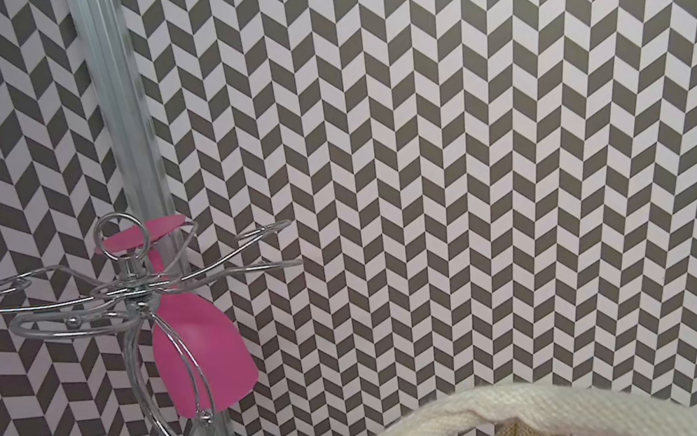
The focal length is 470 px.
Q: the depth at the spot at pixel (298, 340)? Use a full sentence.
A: From the look of it, the spot at pixel (298, 340) is 585 millimeters from the camera.
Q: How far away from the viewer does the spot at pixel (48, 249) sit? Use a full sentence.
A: The spot at pixel (48, 249) sits 462 millimeters from the camera.
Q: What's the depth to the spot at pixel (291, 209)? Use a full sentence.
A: The spot at pixel (291, 209) sits 543 millimeters from the camera.
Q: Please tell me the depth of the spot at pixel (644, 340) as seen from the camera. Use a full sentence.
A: The distance from the camera to the spot at pixel (644, 340) is 497 millimeters.
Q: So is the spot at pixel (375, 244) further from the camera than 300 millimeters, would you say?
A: Yes.
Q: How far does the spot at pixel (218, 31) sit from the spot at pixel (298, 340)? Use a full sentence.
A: The spot at pixel (218, 31) lies at a distance from the spot at pixel (298, 340) of about 330 millimeters.
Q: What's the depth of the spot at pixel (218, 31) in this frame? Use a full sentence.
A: The distance from the camera to the spot at pixel (218, 31) is 507 millimeters.
